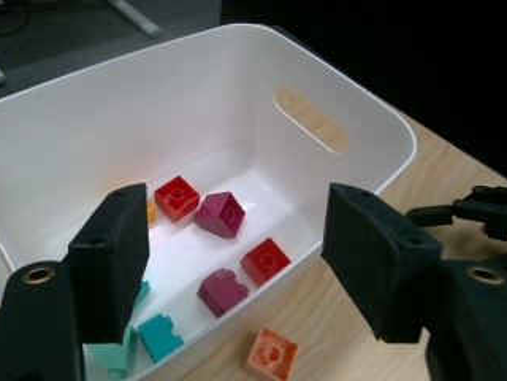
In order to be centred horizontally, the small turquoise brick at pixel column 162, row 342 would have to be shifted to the right.
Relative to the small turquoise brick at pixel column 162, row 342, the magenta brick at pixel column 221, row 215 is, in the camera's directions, 4.6 cm right, 8.8 cm up and 6.4 cm forward.
